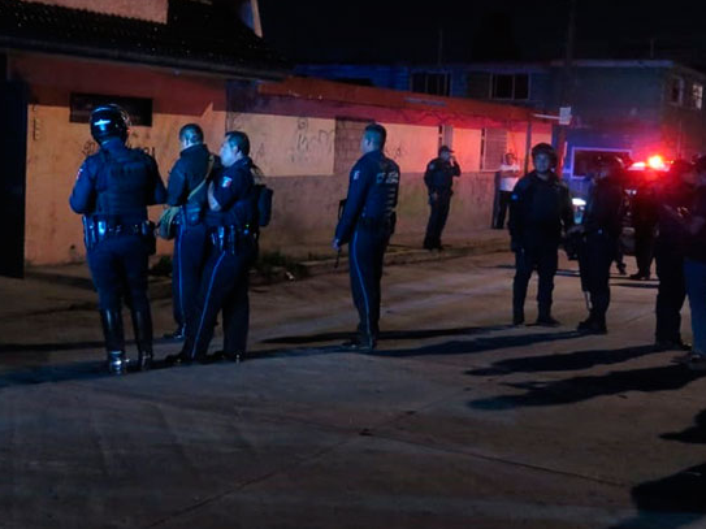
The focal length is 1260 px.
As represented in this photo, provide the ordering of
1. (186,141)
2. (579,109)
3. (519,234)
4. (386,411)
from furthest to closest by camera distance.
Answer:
(579,109) → (519,234) → (186,141) → (386,411)

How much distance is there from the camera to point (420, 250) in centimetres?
2262

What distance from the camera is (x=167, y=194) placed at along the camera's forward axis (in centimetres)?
973

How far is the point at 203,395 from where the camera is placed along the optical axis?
27.9 ft

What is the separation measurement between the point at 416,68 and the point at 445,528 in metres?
42.9

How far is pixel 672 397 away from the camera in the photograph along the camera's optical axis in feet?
32.2

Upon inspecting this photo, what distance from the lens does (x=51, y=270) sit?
16.1 m

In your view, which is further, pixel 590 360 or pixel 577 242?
pixel 577 242

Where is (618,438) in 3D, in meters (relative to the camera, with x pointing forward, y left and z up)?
(8.20, -1.72, -1.13)

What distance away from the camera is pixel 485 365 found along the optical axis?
34.7 ft

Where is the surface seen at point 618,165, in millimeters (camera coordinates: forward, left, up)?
(13326, -2763, 1027)

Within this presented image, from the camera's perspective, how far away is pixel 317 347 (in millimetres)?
11444

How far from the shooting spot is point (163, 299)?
14.9 m

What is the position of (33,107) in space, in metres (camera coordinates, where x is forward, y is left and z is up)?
(15.97, 4.05, 1.99)

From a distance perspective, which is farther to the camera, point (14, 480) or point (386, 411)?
point (386, 411)

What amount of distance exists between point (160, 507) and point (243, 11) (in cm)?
1435

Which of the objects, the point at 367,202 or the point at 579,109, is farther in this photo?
the point at 579,109

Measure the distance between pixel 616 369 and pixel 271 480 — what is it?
200 inches

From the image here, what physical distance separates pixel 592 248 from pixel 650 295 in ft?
14.5

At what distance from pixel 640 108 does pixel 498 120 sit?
53.8ft

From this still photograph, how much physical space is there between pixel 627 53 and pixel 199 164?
46.7 metres

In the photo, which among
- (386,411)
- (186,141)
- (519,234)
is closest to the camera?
(386,411)

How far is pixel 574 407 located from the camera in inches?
357
